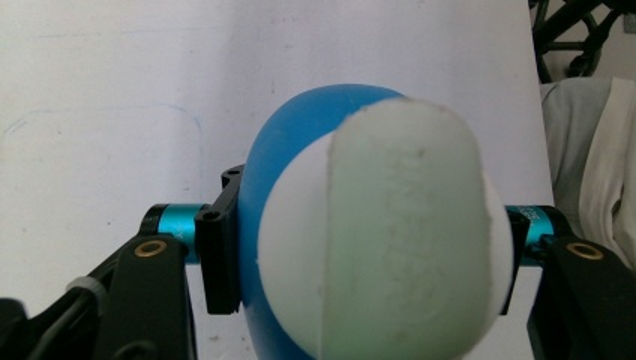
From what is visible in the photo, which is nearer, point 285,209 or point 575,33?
point 285,209

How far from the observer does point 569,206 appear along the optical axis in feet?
1.303

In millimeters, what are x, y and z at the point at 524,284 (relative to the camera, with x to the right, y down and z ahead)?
(170, 86, 267)

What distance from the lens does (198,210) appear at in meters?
0.091

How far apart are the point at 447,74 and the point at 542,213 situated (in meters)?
0.229

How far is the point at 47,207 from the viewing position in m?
0.276

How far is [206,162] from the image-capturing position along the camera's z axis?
0.281 meters

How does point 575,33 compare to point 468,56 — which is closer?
point 468,56

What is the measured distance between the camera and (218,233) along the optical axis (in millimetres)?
83

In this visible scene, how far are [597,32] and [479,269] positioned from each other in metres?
1.126

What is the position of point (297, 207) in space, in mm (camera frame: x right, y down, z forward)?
(-4, 6, 68)

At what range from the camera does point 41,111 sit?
0.939 feet

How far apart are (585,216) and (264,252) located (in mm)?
438

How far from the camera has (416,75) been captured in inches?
11.46

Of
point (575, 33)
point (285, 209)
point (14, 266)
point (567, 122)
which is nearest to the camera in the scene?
point (285, 209)

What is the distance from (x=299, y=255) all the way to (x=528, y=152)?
290 millimetres

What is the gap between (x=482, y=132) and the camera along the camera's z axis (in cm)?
28.5
